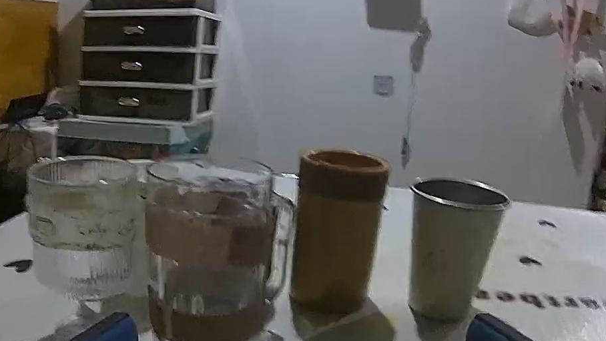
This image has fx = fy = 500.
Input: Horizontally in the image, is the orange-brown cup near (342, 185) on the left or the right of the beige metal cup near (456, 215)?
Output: left
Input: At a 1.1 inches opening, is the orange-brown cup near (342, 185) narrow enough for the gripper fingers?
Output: nope
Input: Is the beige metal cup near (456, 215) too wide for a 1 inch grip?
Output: yep
